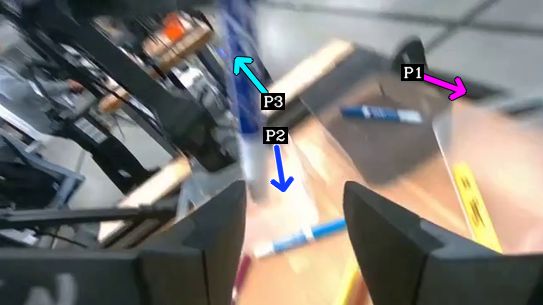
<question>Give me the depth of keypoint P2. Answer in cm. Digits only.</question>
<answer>45.1</answer>
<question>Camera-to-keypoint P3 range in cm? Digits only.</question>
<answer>9.3</answer>
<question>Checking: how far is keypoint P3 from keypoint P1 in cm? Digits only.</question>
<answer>41.2</answer>
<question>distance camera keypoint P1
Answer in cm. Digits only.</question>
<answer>38.5</answer>
